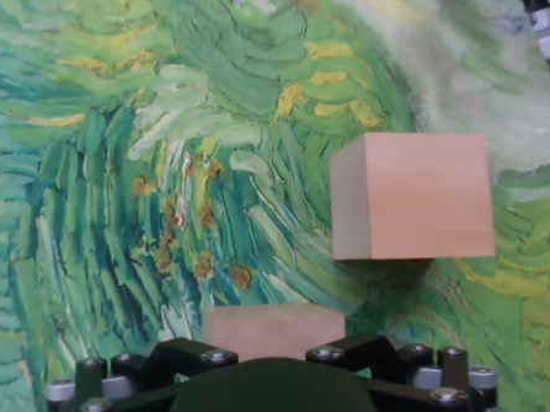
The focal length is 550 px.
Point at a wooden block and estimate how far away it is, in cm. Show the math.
Position in the image: (410, 188)
Endpoints: (331, 197), (490, 194)
Size in the image = √((490 - 331)² + (197 - 194)²) = 159 px
Actual size ≈ 7.9 cm
Distance from the camera = focal length × actual size / size in the image = 550 × 7.9 / 159 = 27.3 cm
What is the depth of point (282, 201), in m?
0.300
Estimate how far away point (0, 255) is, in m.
0.268
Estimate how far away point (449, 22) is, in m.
0.329
